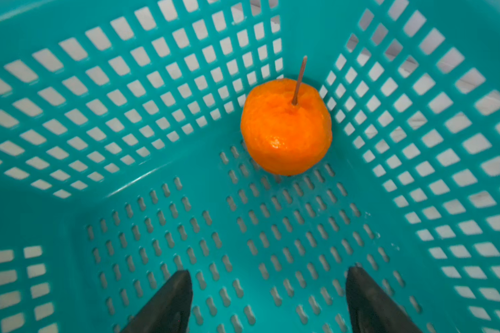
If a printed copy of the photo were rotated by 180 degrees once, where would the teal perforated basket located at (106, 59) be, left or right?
Right.

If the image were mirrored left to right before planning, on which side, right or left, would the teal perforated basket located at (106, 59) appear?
Right.

